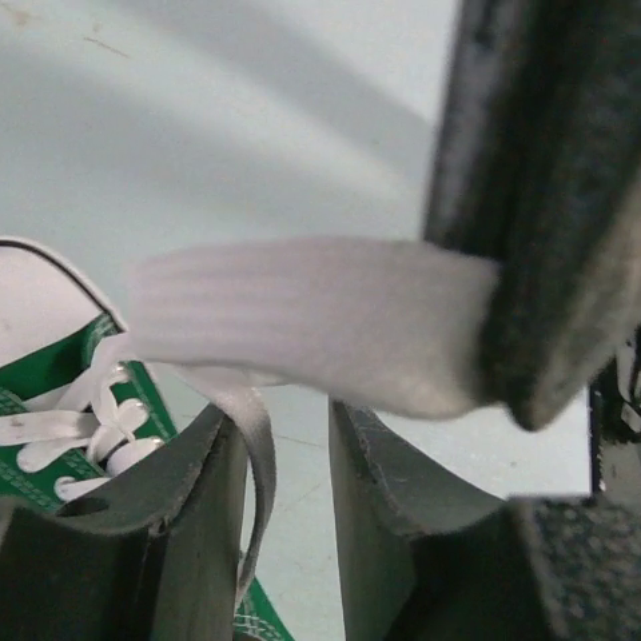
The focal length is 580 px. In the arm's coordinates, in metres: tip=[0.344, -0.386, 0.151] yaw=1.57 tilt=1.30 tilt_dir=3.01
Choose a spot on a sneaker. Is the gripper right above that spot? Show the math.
Sneaker: pixel (7, 323)
Where the gripper would land: (157, 463)
Gap right in the image: about -0.071 m
Gap up in the image: about 0.042 m
Image right, in the arm's axes = (cos(yaw), sin(yaw)) = (cos(1.57), sin(1.57)) = (0.001, 1.000)
Image up, in the arm's axes = (-sin(yaw), cos(yaw)) = (-1.000, 0.001)
Move = gap right * image right + gap up * image up = -0.071 * (0.001, 1.000) + 0.042 * (-1.000, 0.001) = (-0.042, -0.071) m
New position = tip + move = (0.344, -0.386) + (-0.042, -0.071) = (0.302, -0.457) m
Length of the move = sqrt((-0.042)^2 + (-0.071)^2) = 0.082 m
Lined up (within 0.02 m)? 0.082 >= 0.02, so no
